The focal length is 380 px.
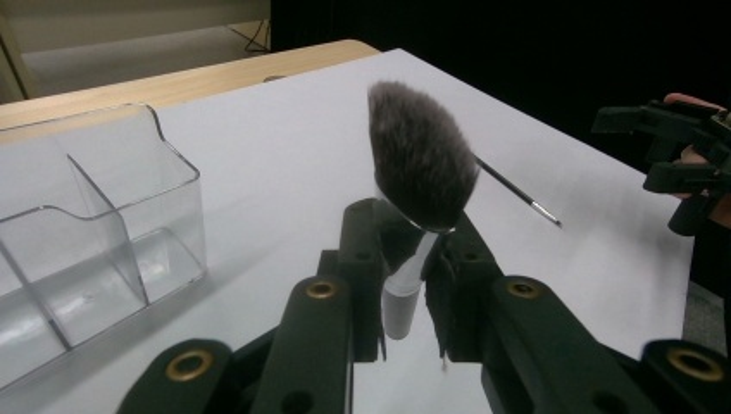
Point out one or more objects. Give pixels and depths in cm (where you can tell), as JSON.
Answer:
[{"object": "clear organizer", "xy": [176, 185]}, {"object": "makeup brush", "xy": [419, 163], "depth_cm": 6.9}]

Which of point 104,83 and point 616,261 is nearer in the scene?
point 616,261

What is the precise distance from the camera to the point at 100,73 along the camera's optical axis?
5.041 feet

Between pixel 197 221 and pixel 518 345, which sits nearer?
pixel 518 345

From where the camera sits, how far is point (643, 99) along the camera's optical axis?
848 mm

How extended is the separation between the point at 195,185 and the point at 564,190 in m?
0.400

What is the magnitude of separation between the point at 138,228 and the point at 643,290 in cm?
40.6

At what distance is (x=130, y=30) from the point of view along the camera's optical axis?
132.2 centimetres

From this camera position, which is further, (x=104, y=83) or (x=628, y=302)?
(x=104, y=83)

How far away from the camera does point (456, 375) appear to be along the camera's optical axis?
24.3 centimetres

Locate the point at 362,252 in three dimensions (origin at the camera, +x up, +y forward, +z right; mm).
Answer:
(-9, 78, -1)

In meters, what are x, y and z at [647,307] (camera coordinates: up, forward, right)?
(-0.088, 0.326, 0.247)

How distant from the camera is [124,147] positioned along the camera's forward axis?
21.4 centimetres

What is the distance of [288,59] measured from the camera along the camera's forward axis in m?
0.576

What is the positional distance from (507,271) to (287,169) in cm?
21.9

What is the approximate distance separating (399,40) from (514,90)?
1.467ft

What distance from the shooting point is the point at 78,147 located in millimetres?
197

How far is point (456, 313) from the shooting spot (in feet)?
0.256
